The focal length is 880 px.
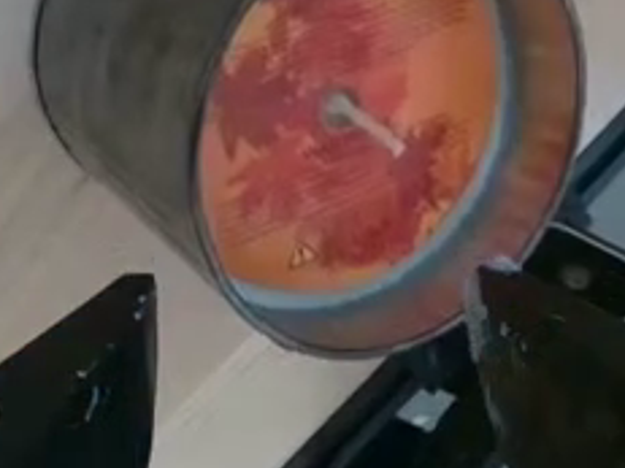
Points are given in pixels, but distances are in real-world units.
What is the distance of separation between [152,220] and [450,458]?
0.151 m

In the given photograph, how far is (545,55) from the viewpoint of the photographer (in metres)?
0.154

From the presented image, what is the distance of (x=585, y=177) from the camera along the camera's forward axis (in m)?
0.302

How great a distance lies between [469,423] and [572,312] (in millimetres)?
182

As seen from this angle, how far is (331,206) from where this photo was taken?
0.489ft

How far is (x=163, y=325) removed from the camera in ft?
0.770

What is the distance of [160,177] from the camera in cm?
13.4

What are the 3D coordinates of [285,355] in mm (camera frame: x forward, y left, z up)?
(260, 9, -35)

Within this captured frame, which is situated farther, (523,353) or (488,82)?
(488,82)

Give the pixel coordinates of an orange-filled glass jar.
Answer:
(298, 114)

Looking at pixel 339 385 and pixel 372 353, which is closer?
pixel 372 353

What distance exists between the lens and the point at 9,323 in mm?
211

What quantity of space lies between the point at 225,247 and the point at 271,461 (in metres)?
0.146

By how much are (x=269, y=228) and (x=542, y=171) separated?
0.052 meters

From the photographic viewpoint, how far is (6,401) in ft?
0.232

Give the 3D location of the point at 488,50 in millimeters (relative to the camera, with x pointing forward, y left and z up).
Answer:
(152, -30, 32)

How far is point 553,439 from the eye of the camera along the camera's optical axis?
0.090 metres

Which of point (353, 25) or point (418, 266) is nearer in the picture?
point (353, 25)
